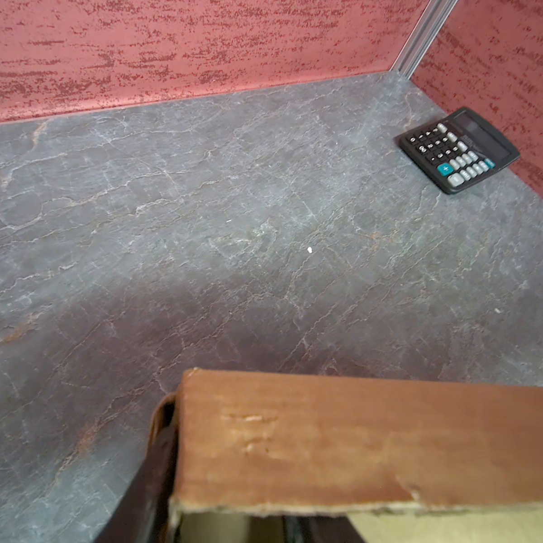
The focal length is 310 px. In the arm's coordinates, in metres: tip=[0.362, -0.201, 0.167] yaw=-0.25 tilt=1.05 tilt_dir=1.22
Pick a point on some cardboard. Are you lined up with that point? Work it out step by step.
Cardboard: at (293, 444)
Spot straight below the gripper: (225, 445)
Error right in the picture ≈ 0.017 m
Error up in the picture ≈ -0.001 m
Picture right, in the arm's axes = (cos(yaw), sin(yaw)) = (cos(-0.25), sin(-0.25)) = (0.969, -0.247)
Picture up, in the arm's axes = (-sin(yaw), cos(yaw)) = (0.247, 0.969)
Move = error right × picture right + error up × picture up = 0.017 × (0.969, -0.247) + (-0.001) × (0.247, 0.969) = (0.016, -0.005) m
New position = tip + move = (0.362, -0.201) + (0.016, -0.005) = (0.378, -0.206) m
Length of the move = √(0.016² + (-0.005)²) = 0.017 m
Lined up (within 0.02 m)? 0.017 < 0.02, so yes
